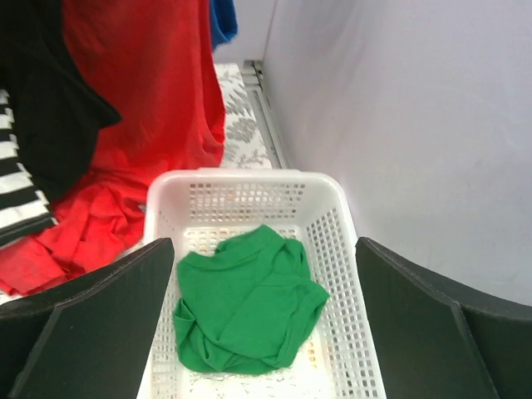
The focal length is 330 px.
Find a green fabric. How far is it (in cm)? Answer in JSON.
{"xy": [252, 303], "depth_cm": 41.6}
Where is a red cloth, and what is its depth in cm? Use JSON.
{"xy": [141, 51], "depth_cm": 34.9}
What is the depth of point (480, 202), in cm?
26.8
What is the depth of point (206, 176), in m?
0.430
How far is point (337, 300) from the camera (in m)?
0.441
